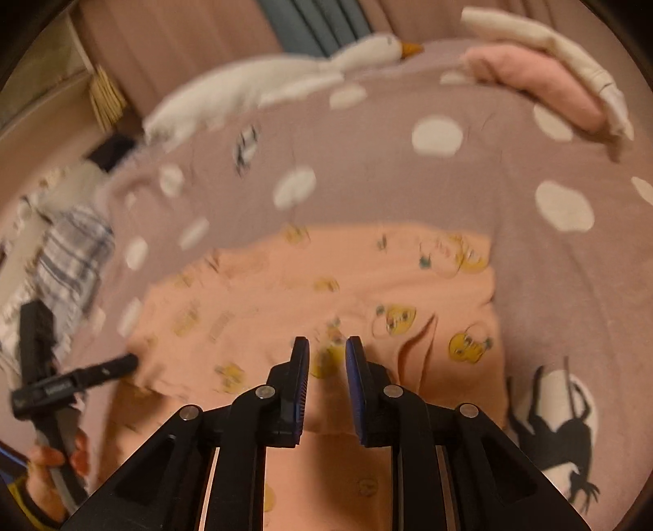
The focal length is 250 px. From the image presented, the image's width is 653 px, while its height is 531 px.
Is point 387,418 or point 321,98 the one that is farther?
point 321,98

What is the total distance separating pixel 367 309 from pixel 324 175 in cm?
19.6

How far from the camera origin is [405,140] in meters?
0.25

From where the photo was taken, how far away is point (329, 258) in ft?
0.63

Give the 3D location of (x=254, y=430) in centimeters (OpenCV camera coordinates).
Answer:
(-2.0, 4.3, 6.1)

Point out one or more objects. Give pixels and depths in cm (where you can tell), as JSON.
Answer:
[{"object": "garment", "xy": [326, 286], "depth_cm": 17.8}, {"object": "pink folded cloth", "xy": [530, 90]}]

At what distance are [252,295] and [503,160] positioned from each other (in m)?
0.27

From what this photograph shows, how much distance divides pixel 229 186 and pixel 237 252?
0.17m

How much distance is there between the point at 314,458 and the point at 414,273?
0.403 ft

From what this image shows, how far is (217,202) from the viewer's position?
0.37 metres

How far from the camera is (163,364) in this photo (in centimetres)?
20.2

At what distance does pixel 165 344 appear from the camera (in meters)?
0.22

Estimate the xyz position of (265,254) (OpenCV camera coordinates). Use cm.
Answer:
(-5.7, -2.5, 23.2)

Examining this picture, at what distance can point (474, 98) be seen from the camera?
0.711 ft

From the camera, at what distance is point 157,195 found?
427mm

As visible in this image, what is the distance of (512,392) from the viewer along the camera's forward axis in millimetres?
87

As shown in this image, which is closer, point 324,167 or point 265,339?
point 265,339

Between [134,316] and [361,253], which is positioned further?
[134,316]
